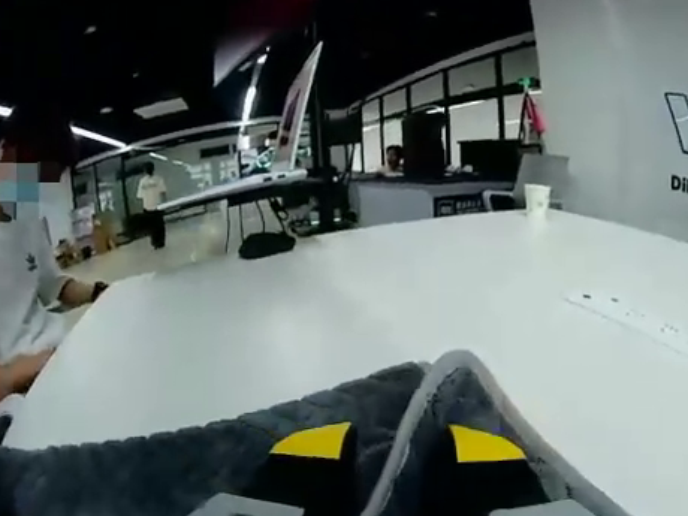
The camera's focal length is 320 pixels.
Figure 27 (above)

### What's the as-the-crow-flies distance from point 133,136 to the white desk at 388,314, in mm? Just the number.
6164

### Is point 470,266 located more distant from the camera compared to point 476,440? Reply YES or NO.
YES

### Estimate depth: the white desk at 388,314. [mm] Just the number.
281

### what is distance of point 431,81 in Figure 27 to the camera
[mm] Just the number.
4077

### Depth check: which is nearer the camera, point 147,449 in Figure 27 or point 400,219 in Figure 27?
point 147,449 in Figure 27

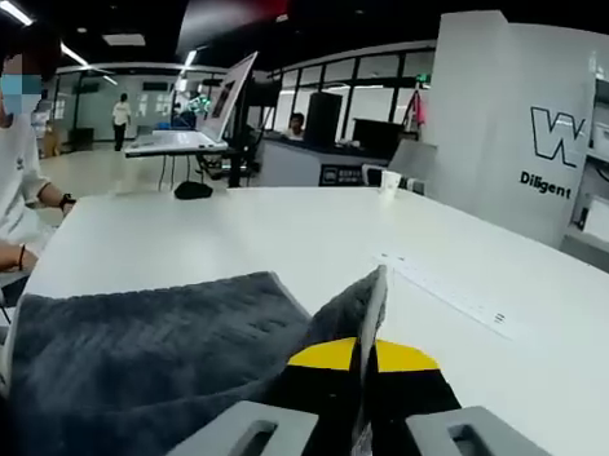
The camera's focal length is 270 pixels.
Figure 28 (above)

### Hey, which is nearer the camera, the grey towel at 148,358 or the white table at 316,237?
grey towel

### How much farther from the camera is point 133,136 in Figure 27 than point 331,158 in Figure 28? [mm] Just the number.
2172

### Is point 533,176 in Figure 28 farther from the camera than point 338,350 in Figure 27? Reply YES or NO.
YES

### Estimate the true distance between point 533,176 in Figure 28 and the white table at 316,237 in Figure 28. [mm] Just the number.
2359

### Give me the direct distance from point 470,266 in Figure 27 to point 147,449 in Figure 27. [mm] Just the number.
386

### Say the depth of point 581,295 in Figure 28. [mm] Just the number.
330

